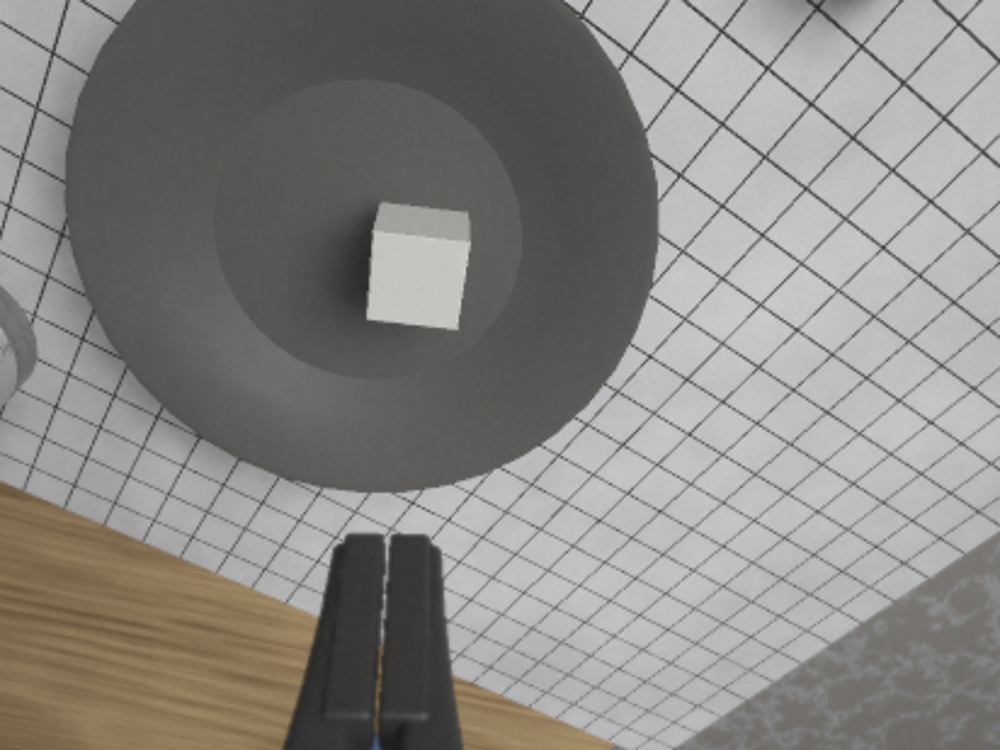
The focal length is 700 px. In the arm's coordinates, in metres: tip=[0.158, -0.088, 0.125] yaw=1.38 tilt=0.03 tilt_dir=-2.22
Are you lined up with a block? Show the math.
Block: pixel (418, 265)
Going straight down, the gripper lands at: (415, 291)
Gap right in the picture ≈ 0.001 m
Gap up in the picture ≈ 0.008 m
Picture right, in the arm's axes = (cos(yaw), sin(yaw)) = (cos(1.38), sin(1.38)) = (0.190, 0.982)
Picture up, in the arm's axes = (-sin(yaw), cos(yaw)) = (-0.982, 0.190)
Move = gap right * picture right + gap up * picture up = 0.001 * (0.190, 0.982) + 0.008 * (-0.982, 0.190) = (-0.008, 0.003) m
Goal = tip + move = (0.158, -0.088) + (-0.008, 0.003) = (0.150, -0.085) m
Length of the move = sqrt((-0.008)^2 + 0.003^2) = 0.009 m
Lined up (within 0.02 m)? 0.009 < 0.02, so yes
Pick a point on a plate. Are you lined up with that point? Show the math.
Plate: pixel (290, 175)
Going straight down, the gripper lands at: (415, 291)
Gap right in the picture ≈ -0.041 m
Gap up in the picture ≈ 0.026 m
Picture right, in the arm's axes = (cos(yaw), sin(yaw)) = (cos(1.38), sin(1.38)) = (0.190, 0.982)
Picture up, in the arm's axes = (-sin(yaw), cos(yaw)) = (-0.982, 0.190)
Move = gap right * picture right + gap up * picture up = -0.041 * (0.190, 0.982) + 0.026 * (-0.982, 0.190) = (-0.033, -0.035) m
Goal = tip + move = (0.158, -0.088) + (-0.033, -0.035) = (0.125, -0.123) m
Length of the move = sqrt((-0.033)^2 + (-0.035)^2) = 0.048 m
Lined up (within 0.02 m)? 0.048 >= 0.02, so no
